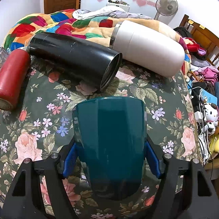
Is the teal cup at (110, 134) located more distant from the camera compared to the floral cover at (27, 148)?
Nope

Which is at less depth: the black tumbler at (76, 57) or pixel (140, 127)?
pixel (140, 127)

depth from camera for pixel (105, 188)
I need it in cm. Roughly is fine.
Close to 8 centimeters.

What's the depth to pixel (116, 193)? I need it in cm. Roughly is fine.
Approximately 8 centimeters.

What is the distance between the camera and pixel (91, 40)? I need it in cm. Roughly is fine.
It's roughly 35 centimeters from the lens.

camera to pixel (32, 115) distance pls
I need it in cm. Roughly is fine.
Maybe 13 centimeters.

